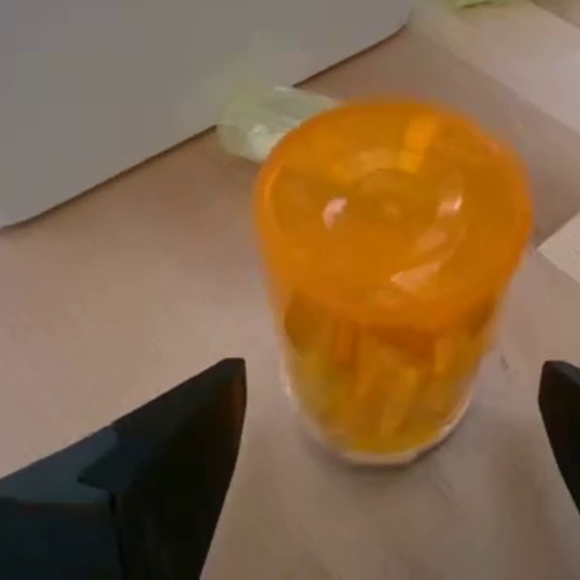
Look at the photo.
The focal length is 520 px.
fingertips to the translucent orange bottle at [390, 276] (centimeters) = 4.5
